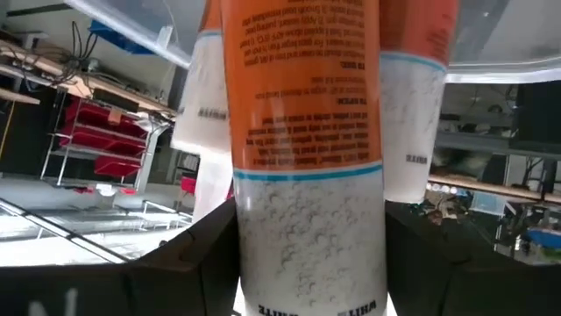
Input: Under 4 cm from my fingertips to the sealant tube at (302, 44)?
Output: no
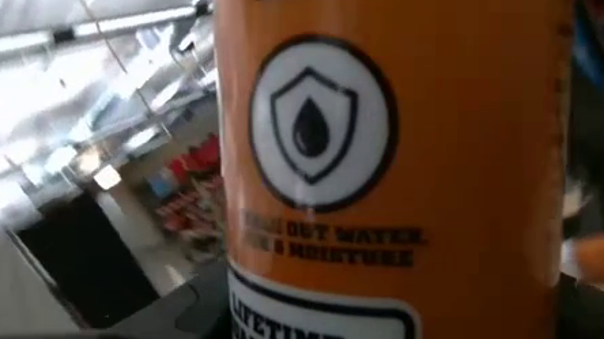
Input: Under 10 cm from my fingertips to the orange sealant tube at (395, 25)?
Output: yes
